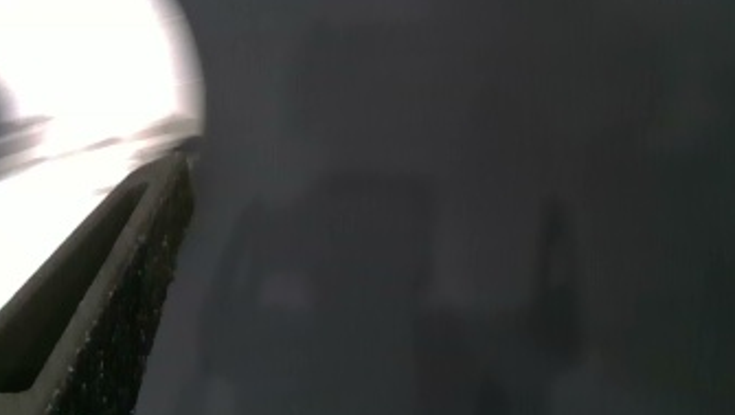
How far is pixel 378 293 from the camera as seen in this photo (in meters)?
0.249

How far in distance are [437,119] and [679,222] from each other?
0.094 metres

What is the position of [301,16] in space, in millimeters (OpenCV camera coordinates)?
(-22, -65, 244)

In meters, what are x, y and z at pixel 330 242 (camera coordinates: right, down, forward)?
(-0.013, 0.012, 0.248)

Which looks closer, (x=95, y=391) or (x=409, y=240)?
(x=95, y=391)

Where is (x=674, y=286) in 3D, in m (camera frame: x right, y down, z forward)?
(0.110, 0.028, 0.250)

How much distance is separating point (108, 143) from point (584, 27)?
0.548ft

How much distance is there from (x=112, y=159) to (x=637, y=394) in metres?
0.200

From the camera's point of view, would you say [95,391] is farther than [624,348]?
No

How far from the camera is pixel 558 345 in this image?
251mm

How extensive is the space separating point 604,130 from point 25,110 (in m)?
0.197

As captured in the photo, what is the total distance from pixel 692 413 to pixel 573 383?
0.046 metres

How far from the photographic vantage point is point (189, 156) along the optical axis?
246 millimetres

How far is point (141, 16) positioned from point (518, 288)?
0.521ft

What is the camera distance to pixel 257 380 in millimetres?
250

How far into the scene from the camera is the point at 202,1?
0.798 feet

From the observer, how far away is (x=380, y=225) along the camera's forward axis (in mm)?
248

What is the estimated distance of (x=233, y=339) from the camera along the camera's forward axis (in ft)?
0.817

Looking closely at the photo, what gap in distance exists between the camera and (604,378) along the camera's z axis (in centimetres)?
25.1

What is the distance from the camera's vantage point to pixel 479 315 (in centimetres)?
25.0

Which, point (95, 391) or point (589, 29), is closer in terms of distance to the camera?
point (95, 391)
